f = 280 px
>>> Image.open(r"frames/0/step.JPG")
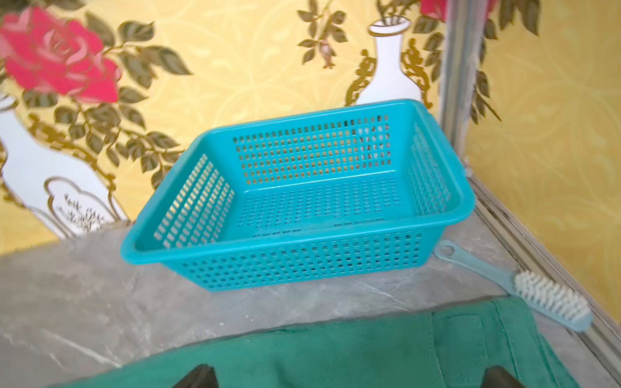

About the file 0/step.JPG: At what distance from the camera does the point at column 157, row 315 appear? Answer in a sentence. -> The z-distance from the camera to the point at column 157, row 315 is 35.2 cm.
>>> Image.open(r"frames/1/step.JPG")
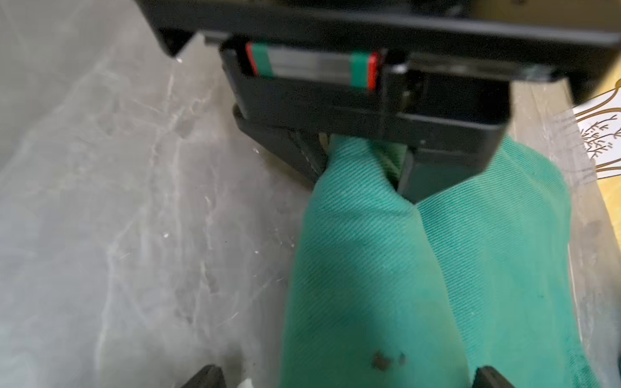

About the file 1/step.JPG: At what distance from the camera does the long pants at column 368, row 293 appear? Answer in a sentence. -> The photo places the long pants at column 368, row 293 at a depth of 9.0 cm.
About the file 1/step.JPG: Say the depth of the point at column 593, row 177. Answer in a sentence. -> The point at column 593, row 177 lies at roughly 39.9 cm from the camera.
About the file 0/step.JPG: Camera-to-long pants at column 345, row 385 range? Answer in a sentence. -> The long pants at column 345, row 385 have a depth from the camera of 24.4 cm.
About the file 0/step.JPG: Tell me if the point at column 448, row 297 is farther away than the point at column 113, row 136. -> Nope.
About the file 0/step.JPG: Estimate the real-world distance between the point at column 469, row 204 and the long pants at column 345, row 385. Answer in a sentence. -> In the real scene, the point at column 469, row 204 and the long pants at column 345, row 385 are separated by 19.7 cm, point to point.
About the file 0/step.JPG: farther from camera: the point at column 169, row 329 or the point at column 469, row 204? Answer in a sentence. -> Of the point at column 169, row 329 and the point at column 469, row 204, the camera is farther from the point at column 169, row 329.
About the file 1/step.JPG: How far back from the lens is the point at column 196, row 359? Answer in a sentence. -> The point at column 196, row 359 appears at a camera distance of 11.1 cm.
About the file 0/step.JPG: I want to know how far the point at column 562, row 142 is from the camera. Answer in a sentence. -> Seen from the camera, the point at column 562, row 142 lies at a depth of 29.7 cm.
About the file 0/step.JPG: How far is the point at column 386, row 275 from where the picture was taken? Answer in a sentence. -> The range from the camera to the point at column 386, row 275 is 33.0 cm.
